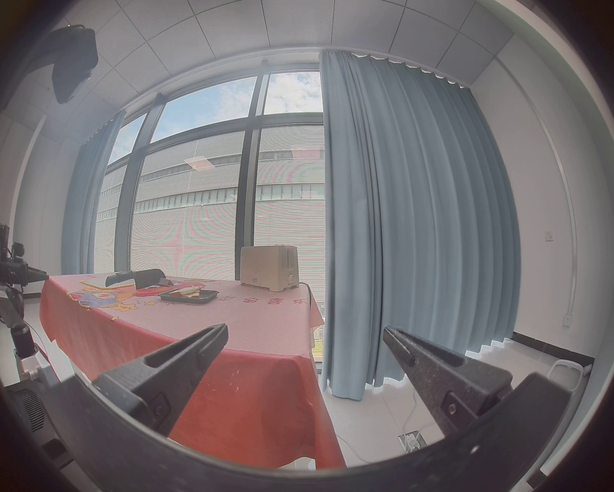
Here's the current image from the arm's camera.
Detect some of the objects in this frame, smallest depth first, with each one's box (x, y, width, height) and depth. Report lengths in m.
black tray: [159, 289, 60, 15], 0.415 m
beige toaster: [240, 245, 59, 47], 0.563 m

